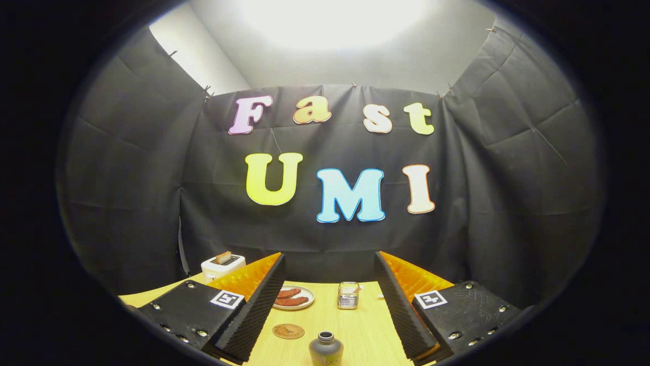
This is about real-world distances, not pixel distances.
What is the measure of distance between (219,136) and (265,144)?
391mm

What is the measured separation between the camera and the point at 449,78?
165.6 cm

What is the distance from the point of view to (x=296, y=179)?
2.925ft

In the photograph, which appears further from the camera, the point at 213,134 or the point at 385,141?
the point at 213,134

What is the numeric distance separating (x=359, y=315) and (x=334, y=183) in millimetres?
651

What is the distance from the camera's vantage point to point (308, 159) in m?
0.920

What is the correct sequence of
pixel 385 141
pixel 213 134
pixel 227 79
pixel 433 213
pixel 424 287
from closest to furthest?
pixel 424 287 → pixel 433 213 → pixel 385 141 → pixel 213 134 → pixel 227 79

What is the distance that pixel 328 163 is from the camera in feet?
2.949

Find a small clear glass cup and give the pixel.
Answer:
[348, 295]

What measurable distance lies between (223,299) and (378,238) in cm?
80.0

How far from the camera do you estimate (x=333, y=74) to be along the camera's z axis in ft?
7.130

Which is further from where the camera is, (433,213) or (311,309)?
(433,213)

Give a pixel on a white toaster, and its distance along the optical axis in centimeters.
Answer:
[222,270], 50.3 centimeters

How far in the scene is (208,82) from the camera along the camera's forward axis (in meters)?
1.550

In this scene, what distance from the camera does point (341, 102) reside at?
3.385 feet

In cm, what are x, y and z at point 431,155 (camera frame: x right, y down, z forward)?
(58.4, -17.4, 86.5)

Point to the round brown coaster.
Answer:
(288, 331)

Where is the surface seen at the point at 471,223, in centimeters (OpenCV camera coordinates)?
(68.3, 21.8, 62.8)

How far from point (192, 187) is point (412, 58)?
2812 millimetres

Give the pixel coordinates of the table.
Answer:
(360,332)

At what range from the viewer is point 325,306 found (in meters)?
0.492

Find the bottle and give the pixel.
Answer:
(326, 350)
